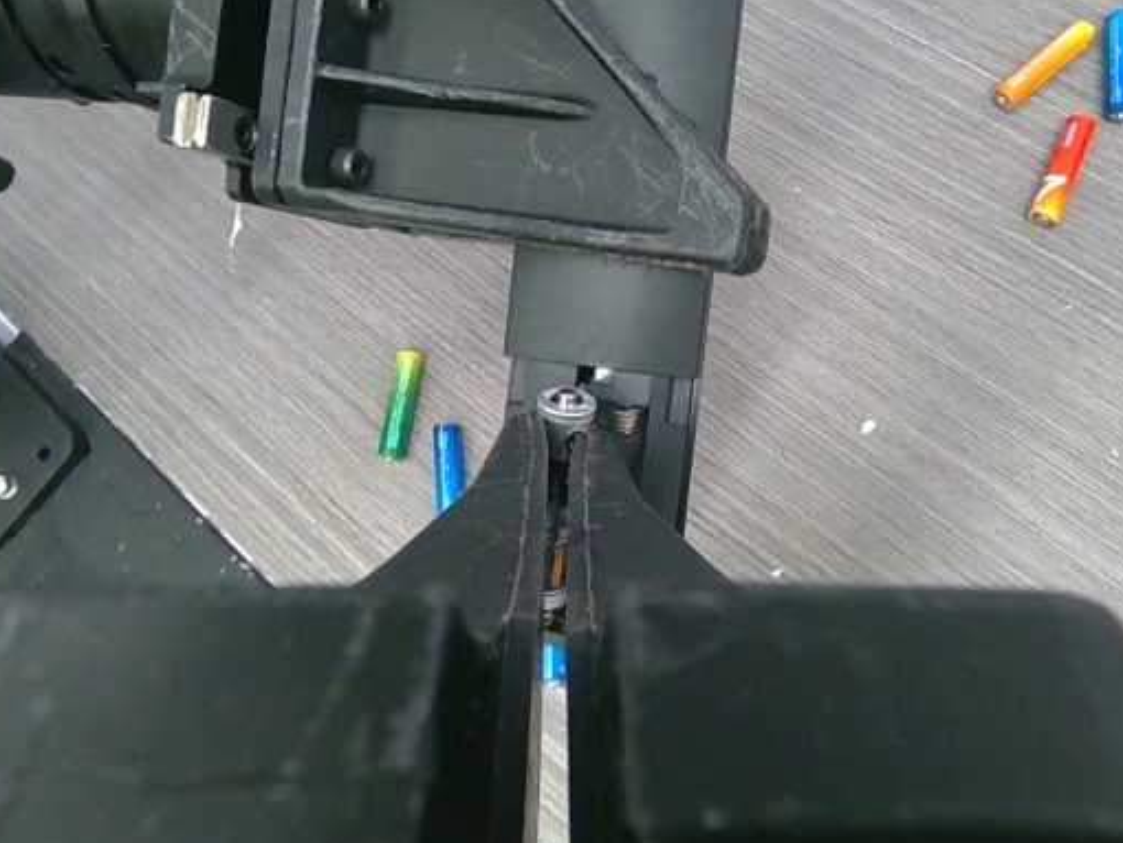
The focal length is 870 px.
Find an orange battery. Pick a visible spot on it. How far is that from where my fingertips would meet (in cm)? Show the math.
Where the fingertips would meet: at (559, 446), depth ≈ 14.9 cm
Orange battery: at (1073, 40), depth ≈ 32.0 cm
Forward = object depth - fingertip depth = 32.0 - 14.9 = 17.1 cm
Right of the fingertips ≈ 18.9 cm
Down from the fingertips ≈ -13.1 cm
Total distance = sqrt(forward^2 + right^2 + down^2) = sqrt(17.1^2 + 18.9^2 + (-13.1)^2) = 28.7 cm
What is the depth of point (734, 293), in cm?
33.2
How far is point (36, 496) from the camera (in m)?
0.359
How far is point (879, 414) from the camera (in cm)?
31.0
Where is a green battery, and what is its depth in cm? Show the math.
Position in the image: (404, 392)
Edge pixels: (391, 459), (411, 351)
Span in pixels = sqrt((411 - 391)^2 + (459 - 351)^2) = 110 px
Actual span ≈ 4.3 cm
Depth = focal length * actual span / span in pixels = 870 * 4.3 / 110 = 34.0 cm
